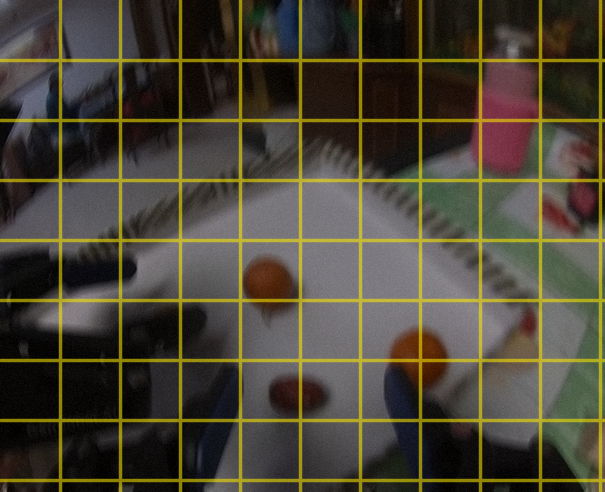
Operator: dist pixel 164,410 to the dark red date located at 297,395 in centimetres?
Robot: 8.1 cm
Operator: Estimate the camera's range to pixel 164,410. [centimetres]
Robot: 14.4 cm
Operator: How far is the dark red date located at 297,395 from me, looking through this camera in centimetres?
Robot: 13.6 cm
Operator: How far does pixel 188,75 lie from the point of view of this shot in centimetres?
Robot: 297.7 cm
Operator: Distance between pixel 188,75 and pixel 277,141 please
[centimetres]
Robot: 215.2 cm
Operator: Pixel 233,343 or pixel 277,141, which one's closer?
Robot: pixel 233,343
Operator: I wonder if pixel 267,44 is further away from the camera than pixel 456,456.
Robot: yes
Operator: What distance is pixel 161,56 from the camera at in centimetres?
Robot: 305.7 cm
